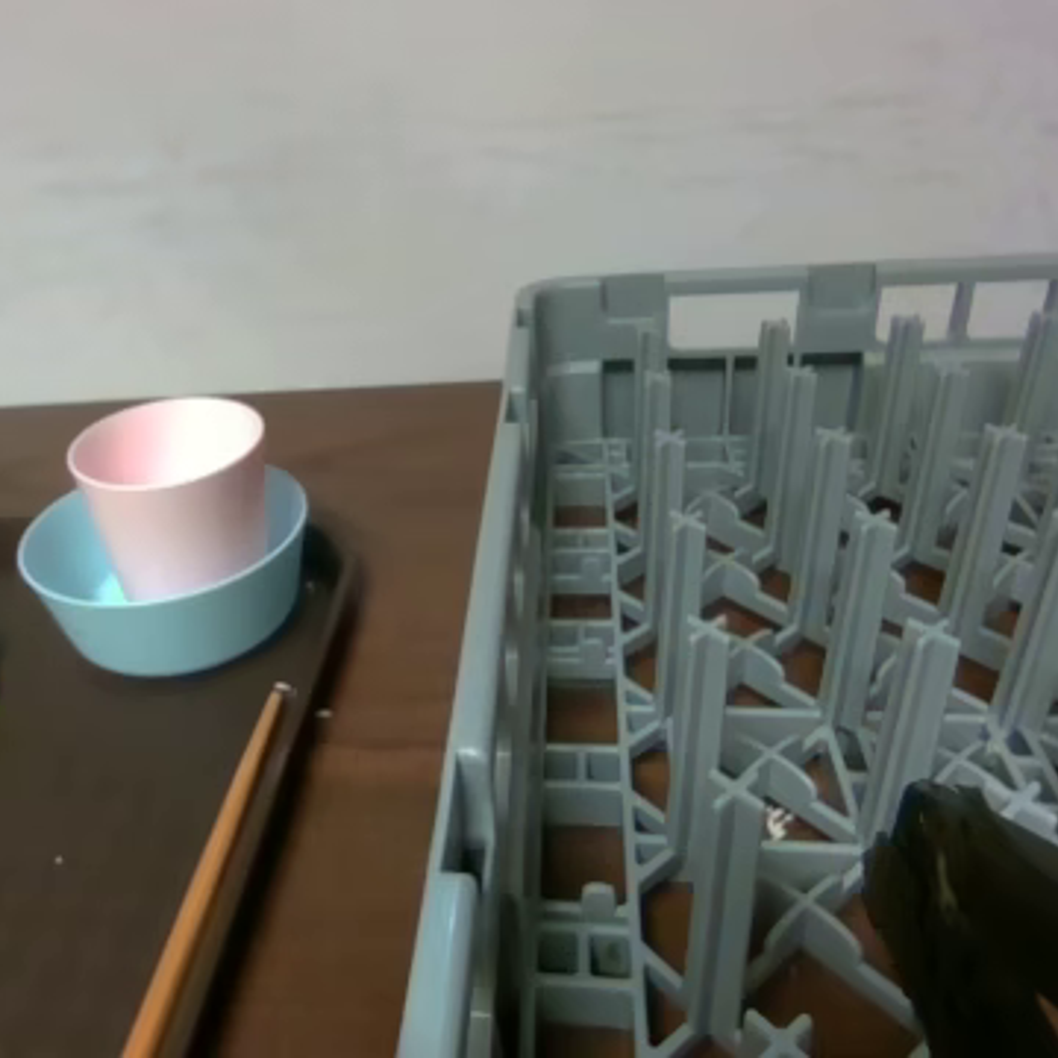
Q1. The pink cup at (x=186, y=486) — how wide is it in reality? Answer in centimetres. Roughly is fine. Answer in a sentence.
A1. From the image, the width of the pink cup at (x=186, y=486) is estimated at 7 cm.

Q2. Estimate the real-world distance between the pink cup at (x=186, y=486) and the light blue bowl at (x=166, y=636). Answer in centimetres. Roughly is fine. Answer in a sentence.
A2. Measured in 3D, the distance from the pink cup at (x=186, y=486) to the light blue bowl at (x=166, y=636) is 6 cm.

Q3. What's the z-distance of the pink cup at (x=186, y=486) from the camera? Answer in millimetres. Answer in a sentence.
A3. The distance between the lens and the pink cup at (x=186, y=486) is 340 mm.

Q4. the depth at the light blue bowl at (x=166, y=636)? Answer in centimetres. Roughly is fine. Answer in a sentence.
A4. The distance from the camera to the light blue bowl at (x=166, y=636) is 36 cm.

